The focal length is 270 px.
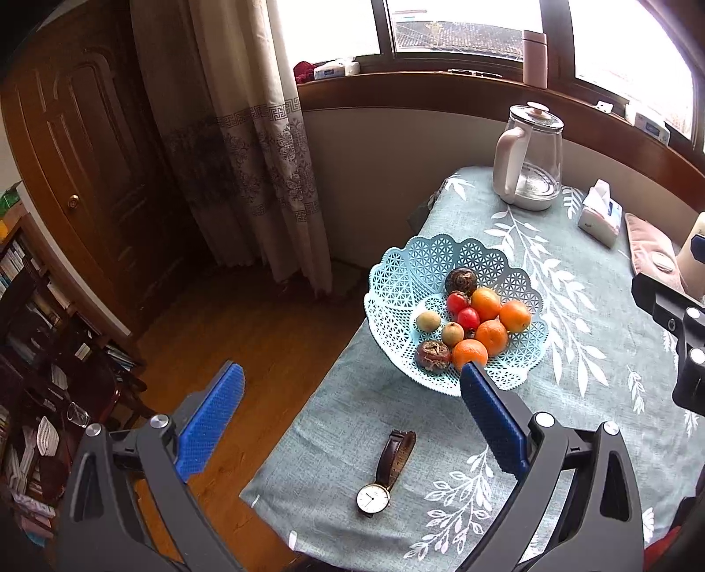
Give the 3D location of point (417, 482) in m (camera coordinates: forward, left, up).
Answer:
(0.208, -0.065, -0.187)

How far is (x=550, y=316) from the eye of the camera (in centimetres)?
29.6

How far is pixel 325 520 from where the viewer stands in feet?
0.637

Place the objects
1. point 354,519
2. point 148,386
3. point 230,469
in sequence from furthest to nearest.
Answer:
point 148,386 > point 230,469 > point 354,519

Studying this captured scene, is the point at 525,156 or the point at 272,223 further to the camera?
the point at 272,223

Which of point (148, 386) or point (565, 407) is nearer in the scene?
point (565, 407)

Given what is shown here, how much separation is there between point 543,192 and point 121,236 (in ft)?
5.725

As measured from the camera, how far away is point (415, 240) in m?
0.333

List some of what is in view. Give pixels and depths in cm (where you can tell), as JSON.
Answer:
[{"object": "watch", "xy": [388, 471], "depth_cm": 20.7}, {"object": "basket", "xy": [409, 263], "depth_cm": 33.9}, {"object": "bench", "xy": [594, 352]}]

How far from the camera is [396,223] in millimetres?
993

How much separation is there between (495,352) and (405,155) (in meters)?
0.693

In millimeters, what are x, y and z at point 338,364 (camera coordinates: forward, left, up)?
(321, 14, -92)

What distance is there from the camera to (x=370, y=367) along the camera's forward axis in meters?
0.298

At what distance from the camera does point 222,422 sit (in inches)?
3.32

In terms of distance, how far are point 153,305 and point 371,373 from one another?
166.4 cm

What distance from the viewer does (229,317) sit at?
133.0 centimetres

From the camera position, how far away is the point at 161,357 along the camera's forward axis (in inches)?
48.10

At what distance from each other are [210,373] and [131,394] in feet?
1.372
